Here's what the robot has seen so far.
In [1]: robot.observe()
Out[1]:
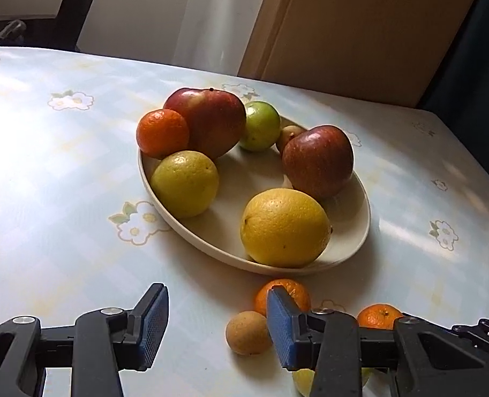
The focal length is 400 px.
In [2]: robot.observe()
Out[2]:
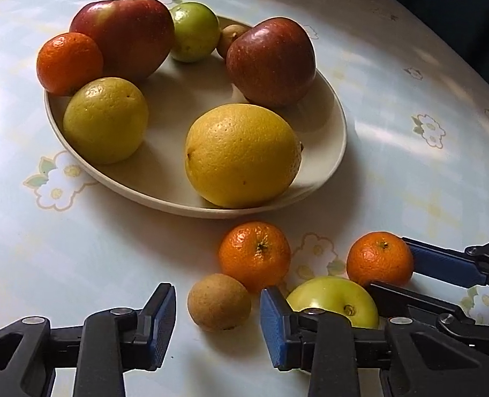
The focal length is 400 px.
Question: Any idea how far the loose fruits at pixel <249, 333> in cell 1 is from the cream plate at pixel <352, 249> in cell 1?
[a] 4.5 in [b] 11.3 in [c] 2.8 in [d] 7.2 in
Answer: a

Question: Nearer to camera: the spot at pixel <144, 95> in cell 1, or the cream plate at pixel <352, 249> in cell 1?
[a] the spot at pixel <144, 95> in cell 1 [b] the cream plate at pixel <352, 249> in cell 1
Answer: b

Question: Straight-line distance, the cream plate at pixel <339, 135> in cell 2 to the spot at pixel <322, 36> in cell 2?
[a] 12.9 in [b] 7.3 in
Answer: b

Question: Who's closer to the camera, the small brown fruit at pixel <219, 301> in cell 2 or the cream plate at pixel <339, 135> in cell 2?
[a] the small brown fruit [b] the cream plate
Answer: a

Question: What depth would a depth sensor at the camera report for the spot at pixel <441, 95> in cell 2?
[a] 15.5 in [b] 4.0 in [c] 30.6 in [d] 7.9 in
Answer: a

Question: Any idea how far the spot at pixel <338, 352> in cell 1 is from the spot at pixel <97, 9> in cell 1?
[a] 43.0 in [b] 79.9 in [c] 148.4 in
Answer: a

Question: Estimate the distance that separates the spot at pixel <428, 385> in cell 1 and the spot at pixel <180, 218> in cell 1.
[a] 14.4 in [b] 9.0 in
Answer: b

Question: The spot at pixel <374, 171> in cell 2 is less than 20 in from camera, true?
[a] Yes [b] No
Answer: a

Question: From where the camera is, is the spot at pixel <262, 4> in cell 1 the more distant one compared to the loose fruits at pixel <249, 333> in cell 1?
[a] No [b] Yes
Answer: b

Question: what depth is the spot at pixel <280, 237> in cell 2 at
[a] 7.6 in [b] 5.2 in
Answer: a

